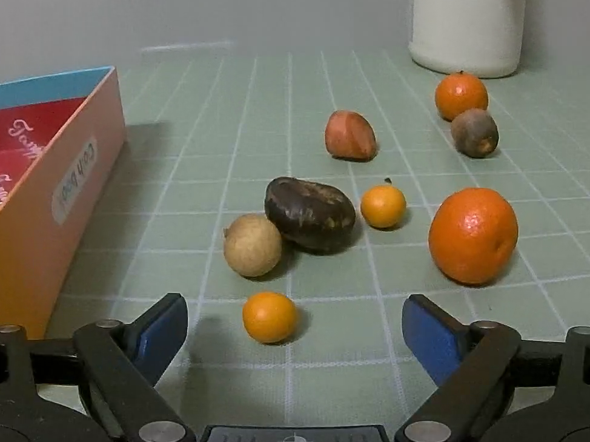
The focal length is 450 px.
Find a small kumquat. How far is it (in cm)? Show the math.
Pixel: (270, 317)
Edge pixels: (242, 318), (299, 318)
Apparent size = 299 - 242 = 57 px
Actual size ~ 2.1 cm
Depth = focal length * actual size / apparent size = 450 * 2.1 / 57 = 16.6 cm
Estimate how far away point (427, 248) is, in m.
0.205
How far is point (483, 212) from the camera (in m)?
0.168
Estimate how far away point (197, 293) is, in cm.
18.5
